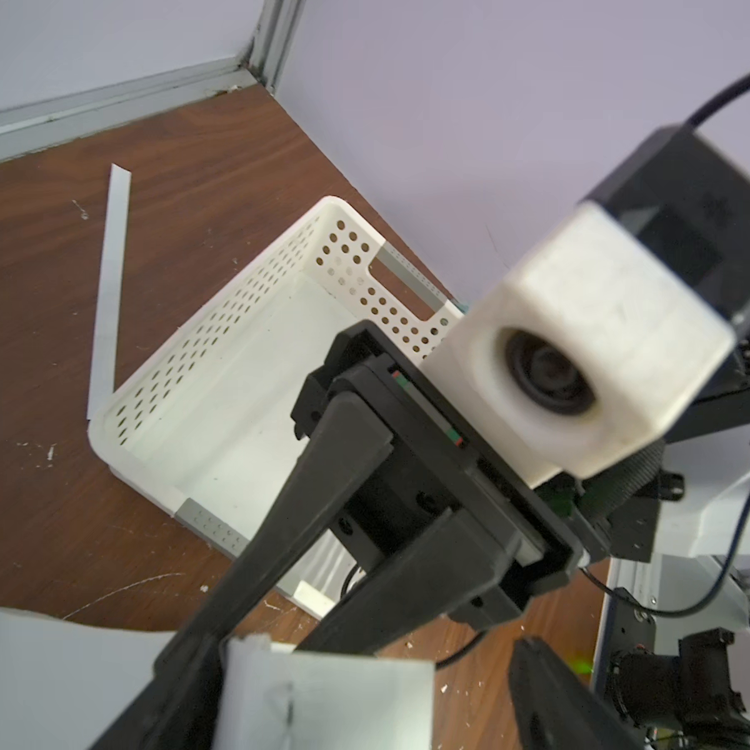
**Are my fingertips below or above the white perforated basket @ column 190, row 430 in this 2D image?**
below

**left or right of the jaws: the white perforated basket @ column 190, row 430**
left

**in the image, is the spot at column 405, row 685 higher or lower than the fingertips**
lower

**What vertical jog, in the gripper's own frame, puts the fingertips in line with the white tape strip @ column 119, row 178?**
up: 8.1 centimetres

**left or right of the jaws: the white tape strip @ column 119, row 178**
left

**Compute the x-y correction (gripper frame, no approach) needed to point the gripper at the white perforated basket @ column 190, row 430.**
left: 13.4 centimetres; down: 8.3 centimetres

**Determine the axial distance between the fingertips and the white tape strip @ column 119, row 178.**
36.2 centimetres

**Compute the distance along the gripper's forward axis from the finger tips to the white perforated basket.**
21.9 centimetres

